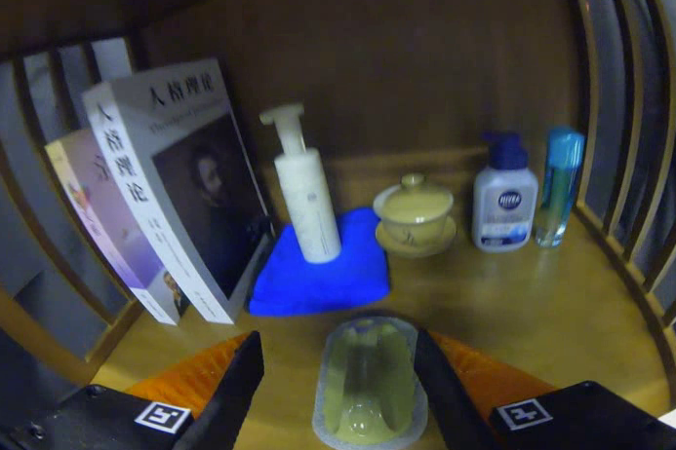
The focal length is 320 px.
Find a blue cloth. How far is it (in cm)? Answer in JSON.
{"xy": [298, 288], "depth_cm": 28.2}
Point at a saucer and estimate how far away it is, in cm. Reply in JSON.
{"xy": [394, 246], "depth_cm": 31.7}
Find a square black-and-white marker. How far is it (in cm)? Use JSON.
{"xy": [160, 417], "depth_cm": 5.9}
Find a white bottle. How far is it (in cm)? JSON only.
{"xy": [506, 183], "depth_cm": 25.4}
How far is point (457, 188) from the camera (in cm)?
36.2
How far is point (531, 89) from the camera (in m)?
0.278
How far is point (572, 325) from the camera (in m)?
0.201
